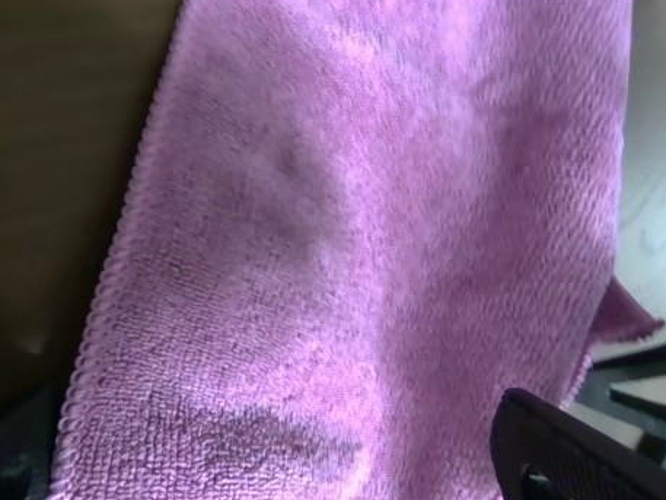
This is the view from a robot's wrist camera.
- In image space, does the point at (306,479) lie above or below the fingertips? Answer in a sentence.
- In the shot, the point at (306,479) is below the fingertips.
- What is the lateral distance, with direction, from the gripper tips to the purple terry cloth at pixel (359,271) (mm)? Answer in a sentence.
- The TCP must translate sideways to align with the purple terry cloth at pixel (359,271), by 27 mm right.
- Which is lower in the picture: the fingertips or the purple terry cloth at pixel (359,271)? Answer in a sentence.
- The fingertips are lower in the picture.
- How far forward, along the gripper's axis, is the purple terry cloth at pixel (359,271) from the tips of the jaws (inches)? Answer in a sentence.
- In the gripper's forward direction, the gap from the tips to the purple terry cloth at pixel (359,271) measures 2.0 in.
